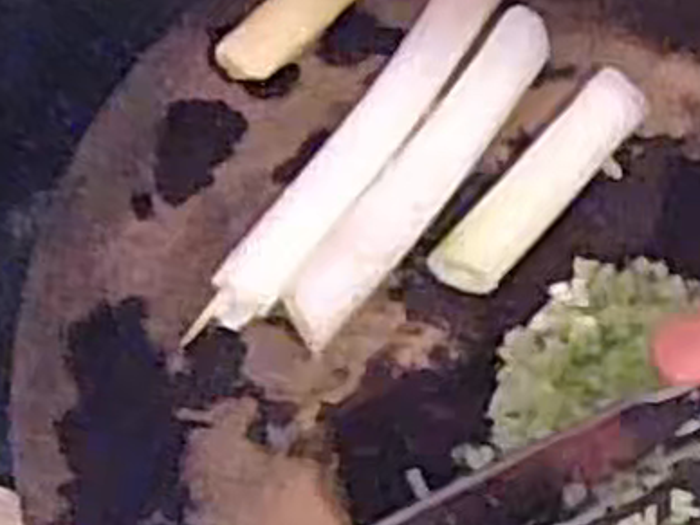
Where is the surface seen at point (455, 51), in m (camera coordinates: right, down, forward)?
(0.038, -0.076, 0.503)

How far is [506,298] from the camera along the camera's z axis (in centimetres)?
48.6

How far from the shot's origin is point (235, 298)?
48.3cm

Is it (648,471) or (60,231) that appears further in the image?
(60,231)

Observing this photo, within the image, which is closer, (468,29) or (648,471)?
(648,471)

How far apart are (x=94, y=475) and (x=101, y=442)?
1.1 centimetres

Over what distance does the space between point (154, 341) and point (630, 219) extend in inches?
6.77

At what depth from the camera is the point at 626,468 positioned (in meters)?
0.45

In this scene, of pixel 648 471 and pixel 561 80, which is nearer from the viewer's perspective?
pixel 648 471

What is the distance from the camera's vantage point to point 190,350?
0.49 metres

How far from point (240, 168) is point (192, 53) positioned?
0.05 m

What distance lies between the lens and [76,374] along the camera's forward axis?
494 millimetres

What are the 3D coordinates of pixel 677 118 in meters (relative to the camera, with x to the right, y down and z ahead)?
(0.117, -0.052, 0.495)

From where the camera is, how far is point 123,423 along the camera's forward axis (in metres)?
0.49

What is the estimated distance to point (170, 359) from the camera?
1.614 feet

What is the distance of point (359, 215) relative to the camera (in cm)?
48.3

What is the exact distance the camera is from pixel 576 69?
50.6 cm

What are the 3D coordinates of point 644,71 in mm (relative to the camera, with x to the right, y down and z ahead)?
(107, -70, 503)

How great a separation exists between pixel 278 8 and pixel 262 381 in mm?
134

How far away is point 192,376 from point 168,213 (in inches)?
2.36
